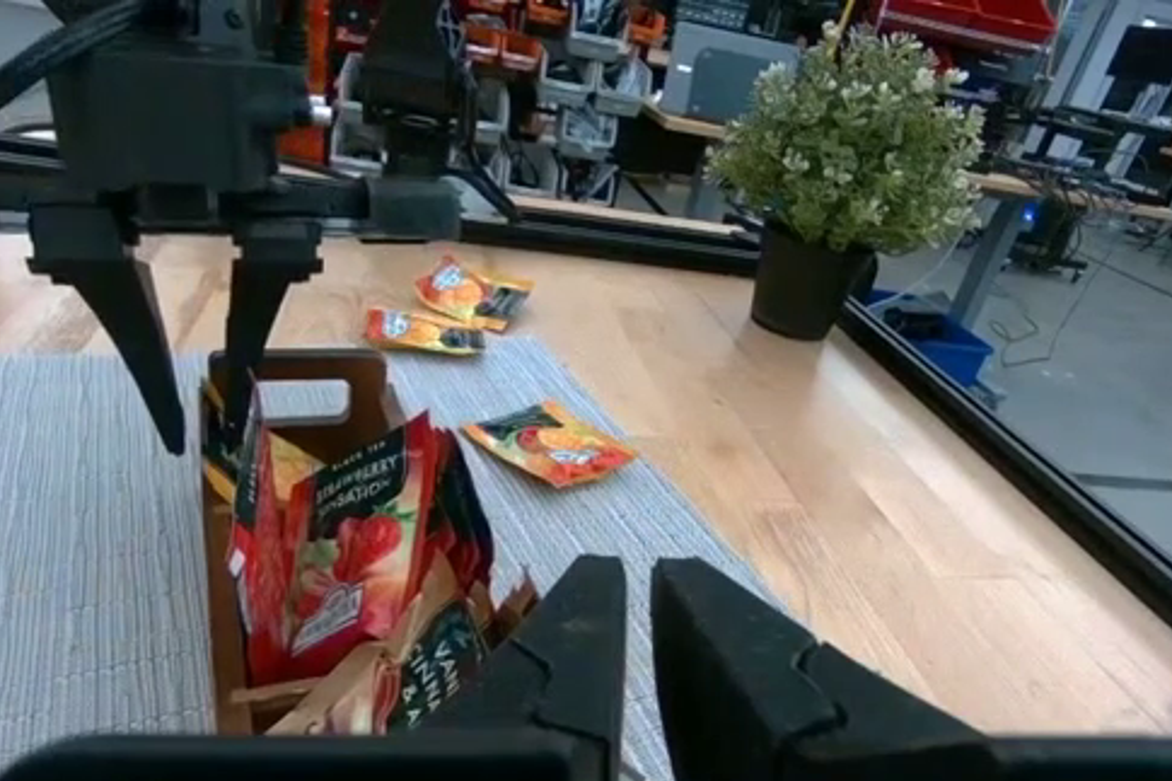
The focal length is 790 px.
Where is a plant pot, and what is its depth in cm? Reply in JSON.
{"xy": [810, 276], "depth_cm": 58.9}
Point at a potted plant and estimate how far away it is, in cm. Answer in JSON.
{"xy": [849, 148], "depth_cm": 51.6}
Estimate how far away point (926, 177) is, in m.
0.518
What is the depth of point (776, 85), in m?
0.545
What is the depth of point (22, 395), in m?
0.368
